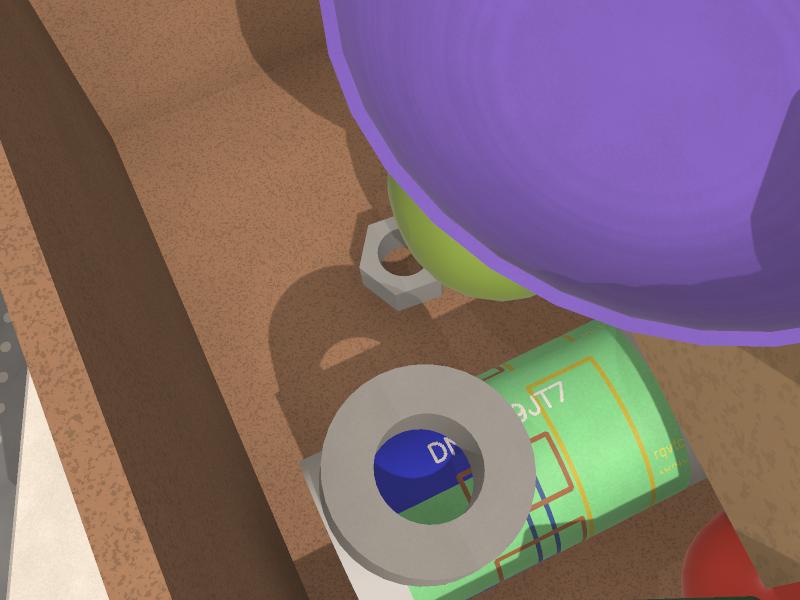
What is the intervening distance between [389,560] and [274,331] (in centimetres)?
14.5

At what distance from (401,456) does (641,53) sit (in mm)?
140

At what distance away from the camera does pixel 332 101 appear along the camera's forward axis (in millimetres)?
439

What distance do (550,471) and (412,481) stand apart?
0.043m

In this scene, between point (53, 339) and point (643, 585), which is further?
point (643, 585)

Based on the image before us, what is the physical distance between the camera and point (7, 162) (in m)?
0.181

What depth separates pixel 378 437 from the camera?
0.288 metres

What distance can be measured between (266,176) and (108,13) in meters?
0.091

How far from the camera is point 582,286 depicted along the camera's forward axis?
0.702ft

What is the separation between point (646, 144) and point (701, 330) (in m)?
0.070

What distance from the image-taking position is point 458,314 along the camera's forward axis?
39.8cm

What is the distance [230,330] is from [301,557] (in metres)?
0.094

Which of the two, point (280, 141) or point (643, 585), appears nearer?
point (643, 585)

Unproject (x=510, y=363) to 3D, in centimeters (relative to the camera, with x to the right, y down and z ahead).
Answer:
(3.7, 2.1, 33.8)

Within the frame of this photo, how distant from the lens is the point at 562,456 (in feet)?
1.019

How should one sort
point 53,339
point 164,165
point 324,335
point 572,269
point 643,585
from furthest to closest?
point 164,165, point 324,335, point 643,585, point 572,269, point 53,339

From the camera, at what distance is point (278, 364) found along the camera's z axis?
0.394m

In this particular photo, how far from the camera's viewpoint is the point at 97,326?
19.4 cm

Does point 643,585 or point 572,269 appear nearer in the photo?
point 572,269

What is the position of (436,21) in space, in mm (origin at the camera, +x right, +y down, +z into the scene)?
(9, -69, 248)

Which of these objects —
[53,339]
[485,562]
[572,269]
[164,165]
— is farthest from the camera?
[164,165]

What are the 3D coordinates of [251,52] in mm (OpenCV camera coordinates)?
(-64, -106, 430)

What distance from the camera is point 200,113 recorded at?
17.33 inches
